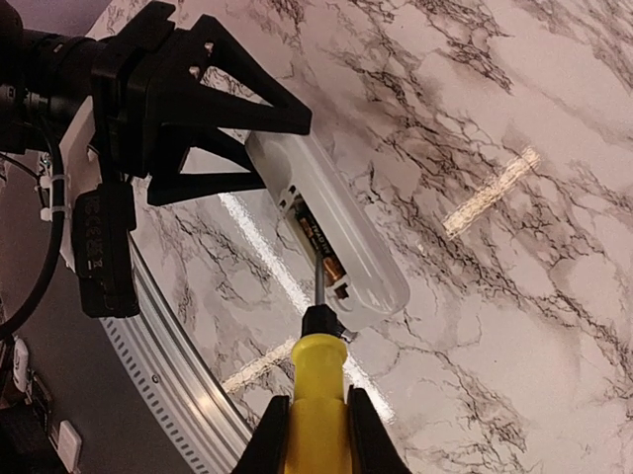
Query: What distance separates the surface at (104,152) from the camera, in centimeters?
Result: 14.7 centimeters
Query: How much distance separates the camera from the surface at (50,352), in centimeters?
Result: 45.6 centimeters
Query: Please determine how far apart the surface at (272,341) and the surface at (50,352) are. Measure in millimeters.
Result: 461 millimeters
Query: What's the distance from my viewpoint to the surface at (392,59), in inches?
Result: 10.3 inches
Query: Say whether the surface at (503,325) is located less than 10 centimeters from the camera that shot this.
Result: nope
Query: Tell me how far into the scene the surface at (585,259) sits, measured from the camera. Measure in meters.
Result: 0.207 meters
